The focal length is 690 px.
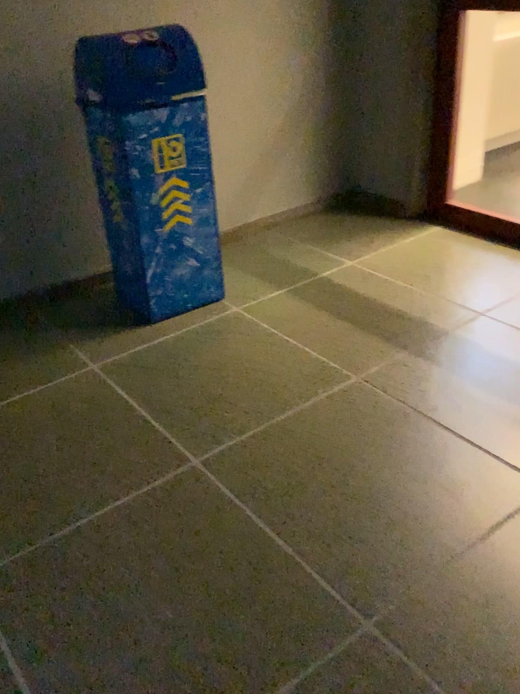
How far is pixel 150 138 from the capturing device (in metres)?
2.52

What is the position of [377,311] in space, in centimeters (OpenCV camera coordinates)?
(48, -15, 283)

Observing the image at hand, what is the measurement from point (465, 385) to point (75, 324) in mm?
1580

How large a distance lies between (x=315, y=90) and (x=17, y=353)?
207 centimetres

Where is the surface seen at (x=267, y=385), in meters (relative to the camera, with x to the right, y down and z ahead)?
(0.03, 0.13, 2.41)

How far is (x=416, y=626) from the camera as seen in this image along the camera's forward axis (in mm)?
1557

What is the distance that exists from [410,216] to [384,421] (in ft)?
6.02

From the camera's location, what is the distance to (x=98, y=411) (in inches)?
91.9

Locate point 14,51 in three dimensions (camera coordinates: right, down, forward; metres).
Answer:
(-0.96, -1.15, 2.62)

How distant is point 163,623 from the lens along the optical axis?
1.60 m

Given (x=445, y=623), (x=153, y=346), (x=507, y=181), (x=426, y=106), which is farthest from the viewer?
(x=507, y=181)

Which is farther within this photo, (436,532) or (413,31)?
(413,31)

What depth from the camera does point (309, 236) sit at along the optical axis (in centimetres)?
360

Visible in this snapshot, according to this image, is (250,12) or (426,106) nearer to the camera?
(250,12)

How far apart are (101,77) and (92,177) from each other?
0.54 m

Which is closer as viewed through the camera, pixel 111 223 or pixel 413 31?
pixel 111 223

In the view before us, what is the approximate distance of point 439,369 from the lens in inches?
95.9

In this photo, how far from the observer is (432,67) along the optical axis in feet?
10.9

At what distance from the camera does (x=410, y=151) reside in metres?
3.58

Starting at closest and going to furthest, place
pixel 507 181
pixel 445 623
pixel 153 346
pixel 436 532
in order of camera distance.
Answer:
1. pixel 445 623
2. pixel 436 532
3. pixel 153 346
4. pixel 507 181

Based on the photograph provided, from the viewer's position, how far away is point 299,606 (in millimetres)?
1625

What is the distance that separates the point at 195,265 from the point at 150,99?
27.6 inches

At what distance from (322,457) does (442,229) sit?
192 cm
